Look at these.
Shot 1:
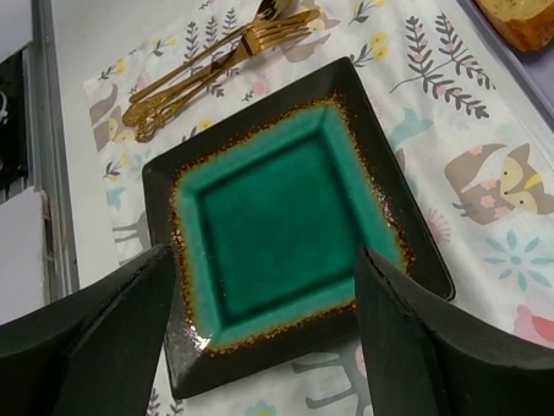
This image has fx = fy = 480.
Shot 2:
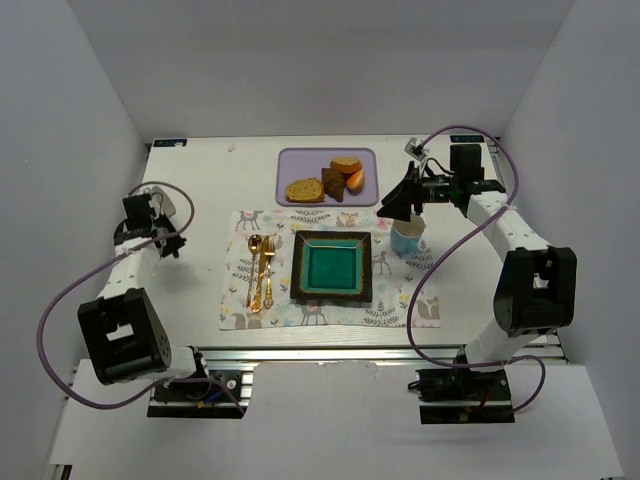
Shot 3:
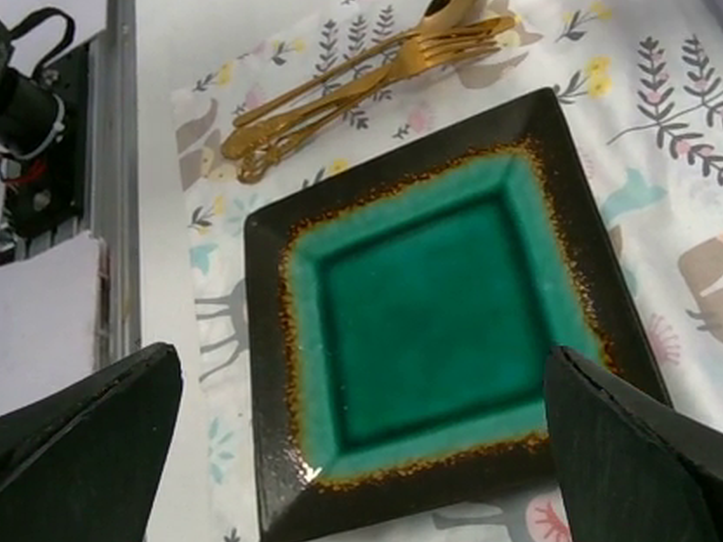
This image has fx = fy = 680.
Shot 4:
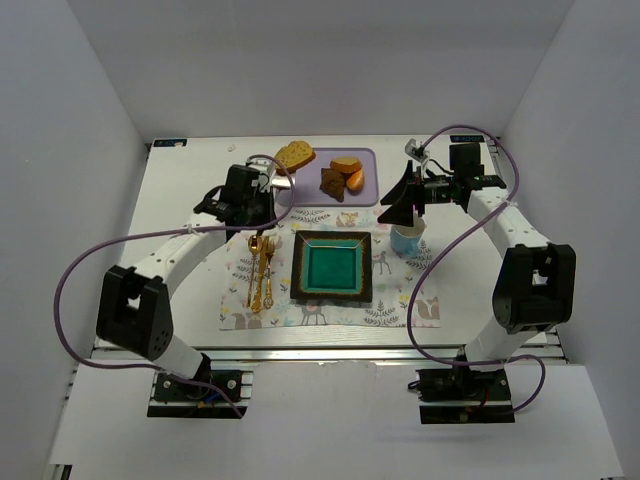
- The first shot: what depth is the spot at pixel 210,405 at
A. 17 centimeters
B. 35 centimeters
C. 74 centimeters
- B. 35 centimeters
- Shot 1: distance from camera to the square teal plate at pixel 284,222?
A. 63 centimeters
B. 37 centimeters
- B. 37 centimeters
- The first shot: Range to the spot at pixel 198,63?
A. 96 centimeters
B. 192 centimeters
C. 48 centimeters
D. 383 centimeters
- C. 48 centimeters
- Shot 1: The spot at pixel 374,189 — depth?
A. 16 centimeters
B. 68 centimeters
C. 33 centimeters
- C. 33 centimeters
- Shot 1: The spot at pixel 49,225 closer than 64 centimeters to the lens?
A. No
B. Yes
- B. Yes
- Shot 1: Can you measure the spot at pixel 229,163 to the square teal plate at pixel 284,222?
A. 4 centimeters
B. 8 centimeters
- B. 8 centimeters
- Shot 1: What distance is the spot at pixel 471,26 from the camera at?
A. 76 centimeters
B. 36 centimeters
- B. 36 centimeters
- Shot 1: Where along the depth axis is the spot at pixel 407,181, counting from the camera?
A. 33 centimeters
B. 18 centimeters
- A. 33 centimeters
